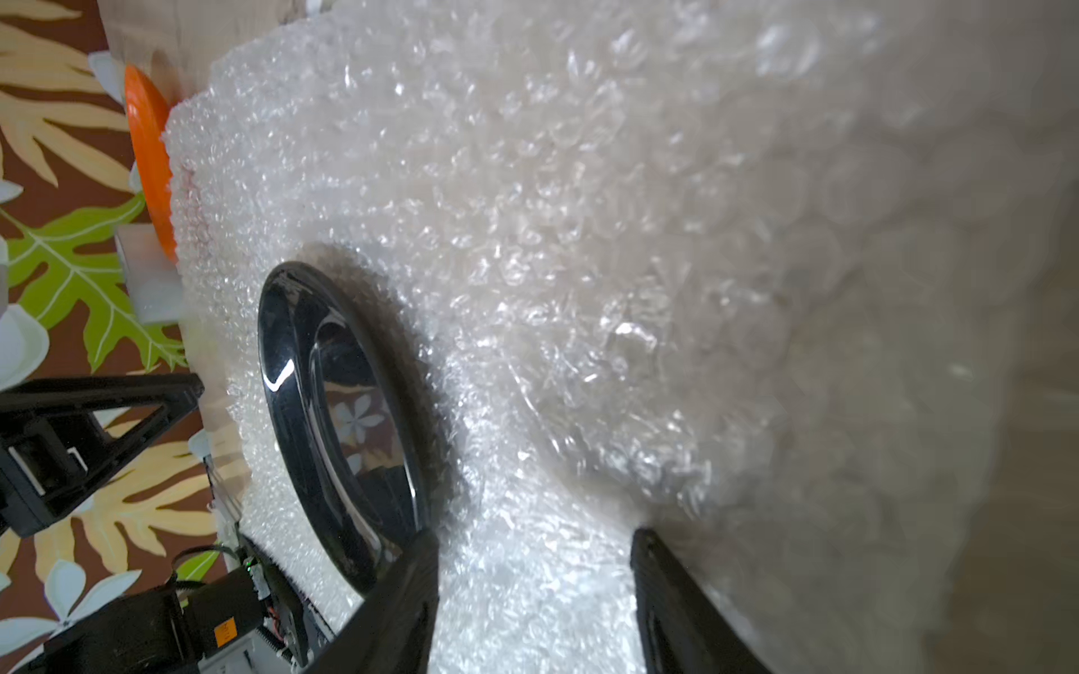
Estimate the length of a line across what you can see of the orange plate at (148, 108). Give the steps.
True size ≈ 14.0 cm
Opposite edges: (145, 75), (160, 243)
Size in pixels = √((160 - 145)² + (243 - 75)²) = 169 px
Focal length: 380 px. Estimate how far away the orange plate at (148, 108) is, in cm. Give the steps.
Distance = focal length × true size / size in pixels = 380 × 14.0 / 169 = 31.5 cm
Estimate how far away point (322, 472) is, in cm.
22.1
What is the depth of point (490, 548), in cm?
13.7
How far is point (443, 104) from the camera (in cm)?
10.6
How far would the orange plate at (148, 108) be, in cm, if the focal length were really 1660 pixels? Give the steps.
Distance = focal length × true size / size in pixels = 1660 × 14.0 / 169 = 137.5 cm
